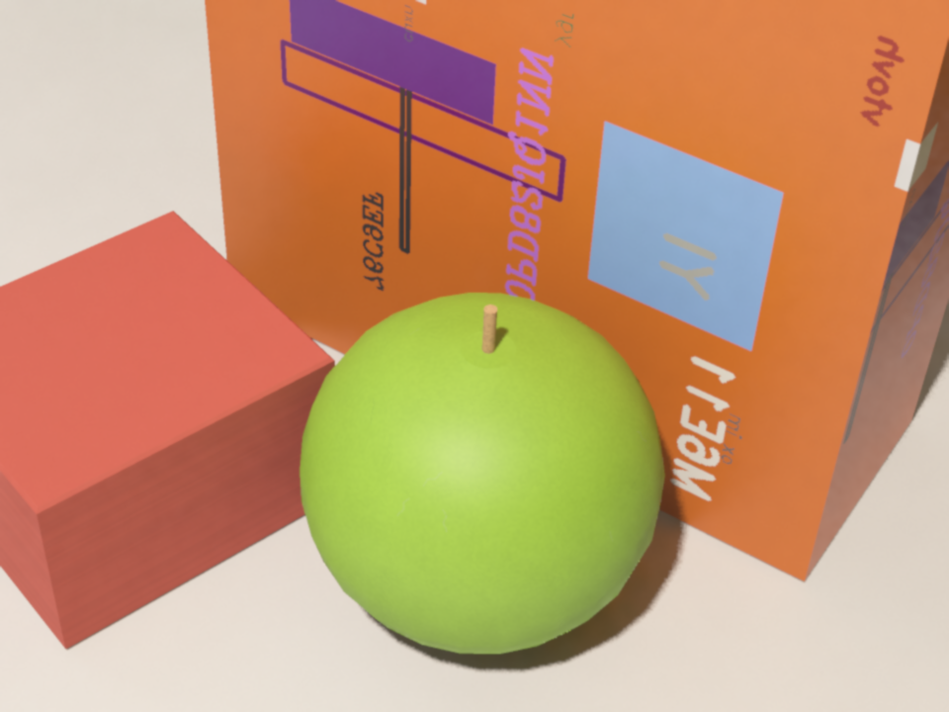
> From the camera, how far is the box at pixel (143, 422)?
The depth is 33.8cm.
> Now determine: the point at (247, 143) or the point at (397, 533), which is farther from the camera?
I'd go with the point at (247, 143).
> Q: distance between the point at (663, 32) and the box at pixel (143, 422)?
Close to 12.7cm.
